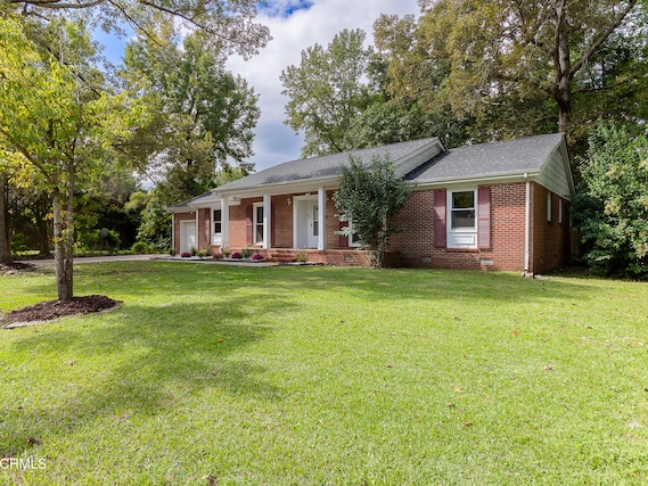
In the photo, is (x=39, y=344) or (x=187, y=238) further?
(x=187, y=238)

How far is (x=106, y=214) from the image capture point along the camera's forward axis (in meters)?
25.0

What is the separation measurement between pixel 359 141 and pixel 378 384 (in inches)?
893

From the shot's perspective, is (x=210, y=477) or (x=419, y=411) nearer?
(x=210, y=477)

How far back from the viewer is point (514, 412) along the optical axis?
2641mm

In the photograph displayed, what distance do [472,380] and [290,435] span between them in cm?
172

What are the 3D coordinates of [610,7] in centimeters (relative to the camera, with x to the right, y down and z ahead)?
(1244, -1025, 1619)

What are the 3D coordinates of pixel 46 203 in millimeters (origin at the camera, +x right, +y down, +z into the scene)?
(-15554, -2230, 19405)

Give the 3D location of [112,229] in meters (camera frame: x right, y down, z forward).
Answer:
(-15.47, -1.00, 25.51)

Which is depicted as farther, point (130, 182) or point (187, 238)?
point (130, 182)

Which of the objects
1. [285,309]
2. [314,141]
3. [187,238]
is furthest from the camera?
[314,141]

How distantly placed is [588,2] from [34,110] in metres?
19.7

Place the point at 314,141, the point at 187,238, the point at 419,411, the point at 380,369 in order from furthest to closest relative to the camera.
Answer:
the point at 314,141 > the point at 187,238 > the point at 380,369 > the point at 419,411

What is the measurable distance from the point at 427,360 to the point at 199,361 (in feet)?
7.43

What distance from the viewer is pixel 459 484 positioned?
1.92 m

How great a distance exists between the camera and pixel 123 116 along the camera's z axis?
572cm

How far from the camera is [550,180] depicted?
12.5m

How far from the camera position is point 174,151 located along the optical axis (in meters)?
14.7

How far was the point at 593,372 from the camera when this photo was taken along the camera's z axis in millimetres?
3376

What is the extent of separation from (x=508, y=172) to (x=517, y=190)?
2.24ft

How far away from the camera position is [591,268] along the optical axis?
1113cm

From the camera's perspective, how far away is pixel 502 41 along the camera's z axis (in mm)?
16672

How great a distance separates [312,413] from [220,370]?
116cm
